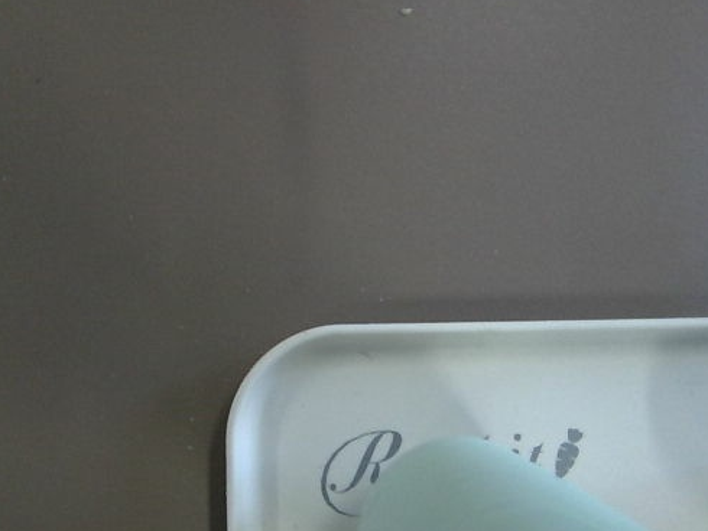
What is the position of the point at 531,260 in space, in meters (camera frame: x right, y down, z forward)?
(0.059, -0.002, 0.227)

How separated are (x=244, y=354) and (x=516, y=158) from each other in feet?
0.36

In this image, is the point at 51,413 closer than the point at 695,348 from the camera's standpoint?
Yes

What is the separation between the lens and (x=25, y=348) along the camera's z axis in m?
0.20

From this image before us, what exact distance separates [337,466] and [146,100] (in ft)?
0.43

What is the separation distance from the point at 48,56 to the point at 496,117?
0.474 ft

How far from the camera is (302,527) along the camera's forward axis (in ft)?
0.70

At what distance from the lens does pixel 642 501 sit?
0.746 feet

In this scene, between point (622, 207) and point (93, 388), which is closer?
point (93, 388)

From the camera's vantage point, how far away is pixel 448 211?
22.4 centimetres

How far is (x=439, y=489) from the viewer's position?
7.77 inches

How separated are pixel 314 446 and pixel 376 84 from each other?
120 mm

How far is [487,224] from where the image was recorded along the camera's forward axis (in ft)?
0.74

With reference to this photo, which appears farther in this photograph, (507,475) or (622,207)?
(622,207)

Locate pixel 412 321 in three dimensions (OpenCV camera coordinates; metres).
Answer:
(0.019, 0.018, 0.222)

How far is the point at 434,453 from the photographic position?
0.21 m

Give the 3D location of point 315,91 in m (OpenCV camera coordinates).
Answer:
(-0.012, -0.056, 0.219)

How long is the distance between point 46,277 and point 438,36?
148 millimetres

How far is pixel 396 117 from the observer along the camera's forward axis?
22.3 centimetres

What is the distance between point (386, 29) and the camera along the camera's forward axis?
0.732 feet

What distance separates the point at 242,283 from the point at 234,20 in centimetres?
8.4
